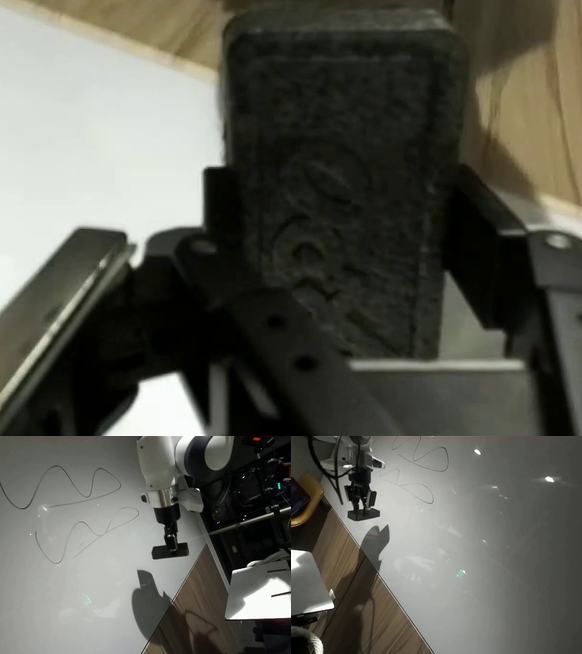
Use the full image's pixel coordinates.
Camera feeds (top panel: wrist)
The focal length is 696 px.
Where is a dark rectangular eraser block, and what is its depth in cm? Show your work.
Pixel: (344, 122)
Edges: (238, 180), (450, 180)
Apparent size = 450 - 238 = 212 px
Physical size ≈ 4.8 cm
Distance from the camera = focal length · physical size / apparent size = 696 · 4.8 / 212 = 15.8 cm
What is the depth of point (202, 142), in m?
0.449
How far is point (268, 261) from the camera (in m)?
0.162
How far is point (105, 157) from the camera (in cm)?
41.7
